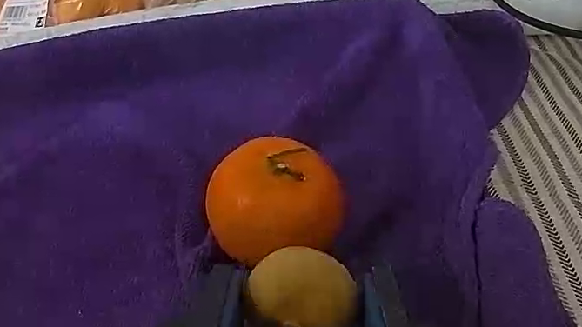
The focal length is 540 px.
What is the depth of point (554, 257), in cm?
16.7
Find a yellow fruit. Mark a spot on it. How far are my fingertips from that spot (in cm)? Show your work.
Where the fingertips would meet: at (305, 294), depth ≈ 12.9 cm
Yellow fruit: at (302, 301), depth ≈ 10.8 cm
Ahead = object depth − fingertip depth = 10.8 − 12.9 = -2.1 cm
Right of the fingertips ≈ -0.1 cm
Down from the fingertips ≈ -0.4 cm
Distance = √(ahead² + right² + down²) = √((-2.1)² + (-0.1)² + (-0.4)²) = 2.1 cm
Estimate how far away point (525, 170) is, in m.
0.200
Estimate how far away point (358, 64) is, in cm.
23.0
